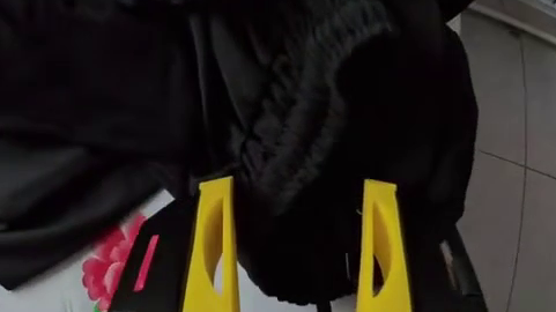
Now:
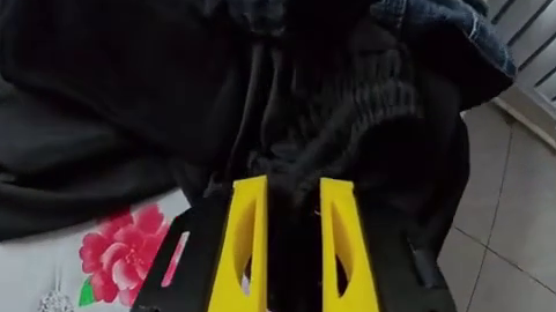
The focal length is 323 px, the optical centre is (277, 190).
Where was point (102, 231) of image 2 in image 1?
[98, 254]
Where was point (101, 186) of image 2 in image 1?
[88, 210]
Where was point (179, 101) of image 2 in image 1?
[134, 101]
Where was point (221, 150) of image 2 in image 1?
[192, 141]
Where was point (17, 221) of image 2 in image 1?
[21, 265]
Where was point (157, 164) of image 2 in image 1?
[134, 172]
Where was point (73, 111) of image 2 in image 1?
[44, 144]
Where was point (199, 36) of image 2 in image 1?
[134, 28]
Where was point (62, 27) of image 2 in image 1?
[8, 66]
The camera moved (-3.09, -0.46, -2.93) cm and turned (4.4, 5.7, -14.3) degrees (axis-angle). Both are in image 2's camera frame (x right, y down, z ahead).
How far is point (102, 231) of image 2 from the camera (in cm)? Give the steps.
Same point in image 1: (98, 254)
Lens distortion: too large to triangulate
Depth ≈ 25.3 cm
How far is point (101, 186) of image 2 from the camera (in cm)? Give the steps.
Same point in image 1: (88, 210)
Lens distortion: too large to triangulate
Depth ≈ 25.8 cm
